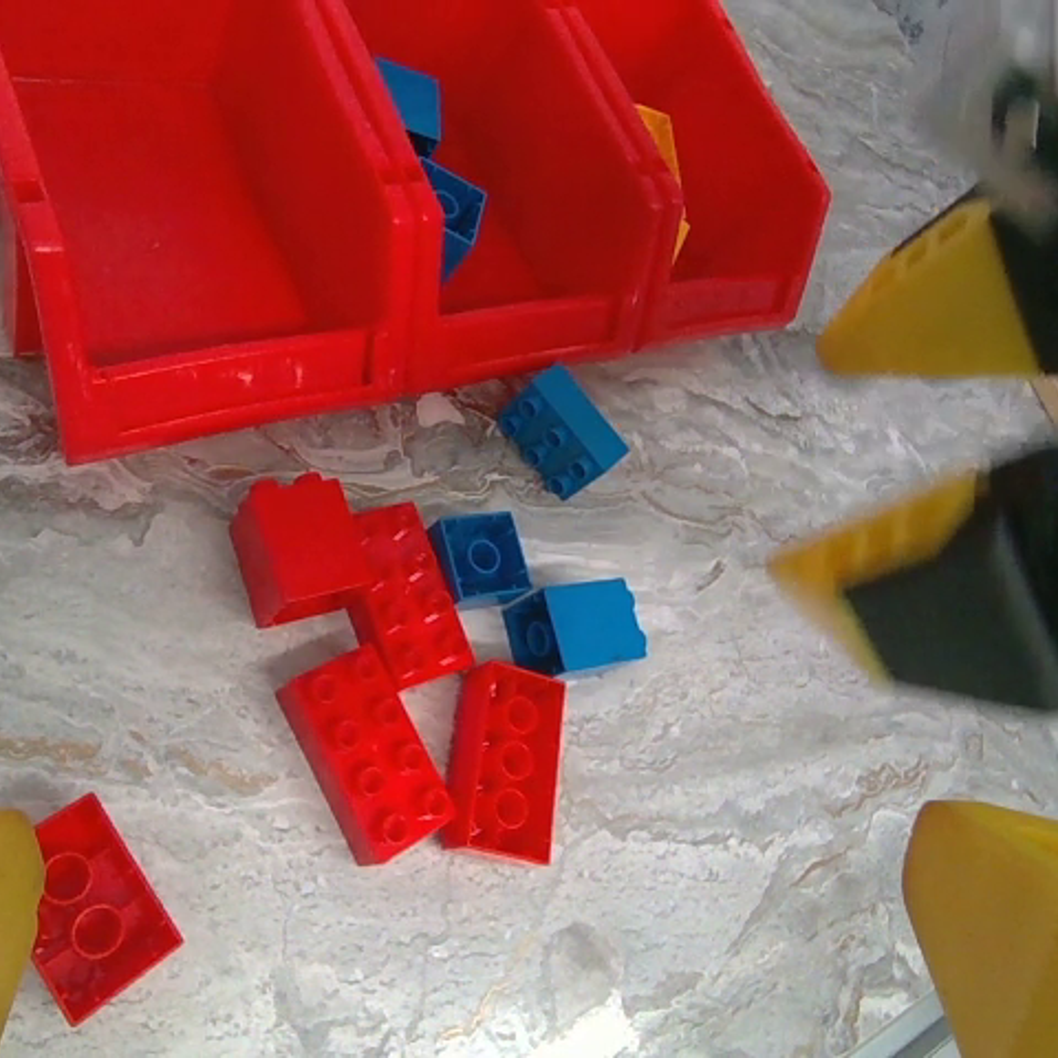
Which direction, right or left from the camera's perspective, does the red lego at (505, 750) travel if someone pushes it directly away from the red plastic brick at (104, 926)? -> Right.
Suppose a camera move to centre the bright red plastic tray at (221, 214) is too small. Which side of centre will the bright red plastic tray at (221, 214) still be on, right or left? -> Left.
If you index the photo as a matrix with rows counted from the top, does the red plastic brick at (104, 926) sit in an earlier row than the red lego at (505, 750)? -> No.
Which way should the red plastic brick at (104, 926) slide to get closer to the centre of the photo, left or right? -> Right.
